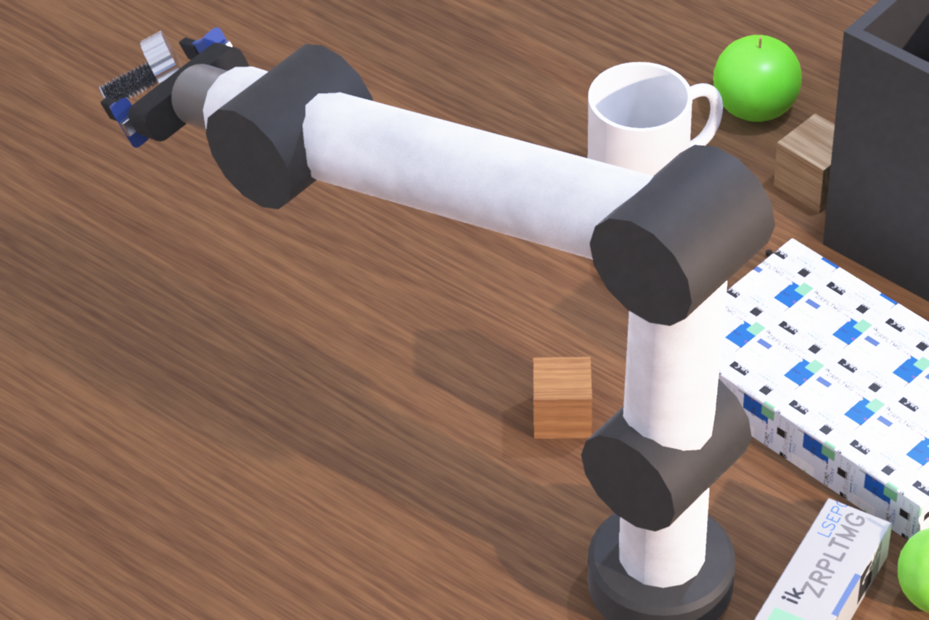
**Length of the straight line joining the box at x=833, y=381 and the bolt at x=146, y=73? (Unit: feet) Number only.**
1.8

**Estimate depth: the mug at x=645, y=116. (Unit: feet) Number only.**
7.3

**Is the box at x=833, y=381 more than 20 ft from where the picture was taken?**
No

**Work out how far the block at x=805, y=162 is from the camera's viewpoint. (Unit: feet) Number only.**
7.2

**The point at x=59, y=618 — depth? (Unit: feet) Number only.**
6.4

